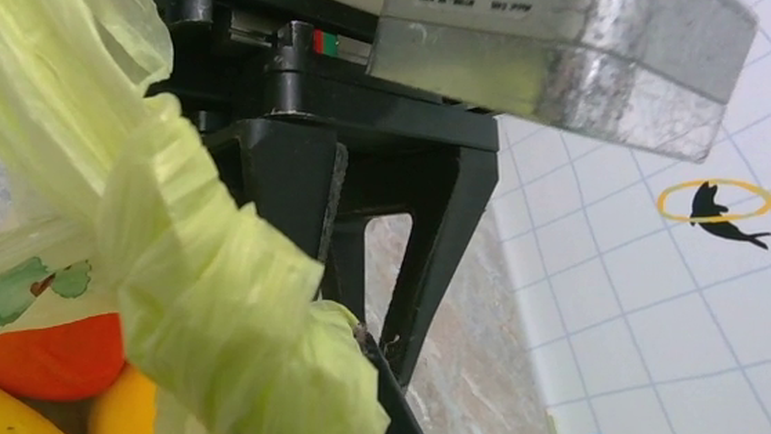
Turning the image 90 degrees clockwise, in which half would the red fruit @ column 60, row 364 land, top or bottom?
top
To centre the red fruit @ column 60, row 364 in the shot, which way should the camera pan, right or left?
left
